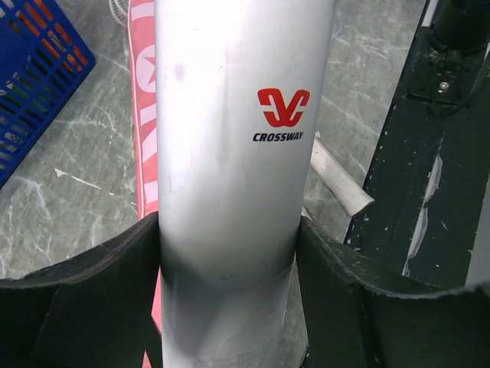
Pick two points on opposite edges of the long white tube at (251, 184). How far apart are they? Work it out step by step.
Real span ≈ 5.6 cm
Edges: (158, 184), (304, 184)
Span in pixels = 304 − 158 = 146 px
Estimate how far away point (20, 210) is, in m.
0.445
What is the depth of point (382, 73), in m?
0.394
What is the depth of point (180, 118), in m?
0.100
